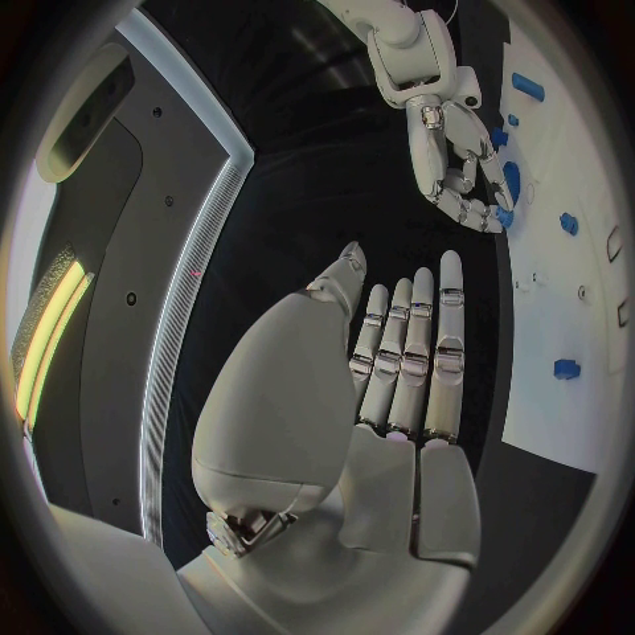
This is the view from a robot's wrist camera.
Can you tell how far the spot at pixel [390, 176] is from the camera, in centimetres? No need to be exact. Roughly 78 centimetres
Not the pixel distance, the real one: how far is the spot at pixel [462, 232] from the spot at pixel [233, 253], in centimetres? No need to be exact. Roughly 135 centimetres
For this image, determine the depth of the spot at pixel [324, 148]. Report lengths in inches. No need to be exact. Roughly 43 inches
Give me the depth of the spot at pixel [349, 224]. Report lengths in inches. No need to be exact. Roughly 32 inches
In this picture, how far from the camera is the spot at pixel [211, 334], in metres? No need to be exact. Roughly 1.04 metres
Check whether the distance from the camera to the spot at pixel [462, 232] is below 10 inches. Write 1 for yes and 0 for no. 0
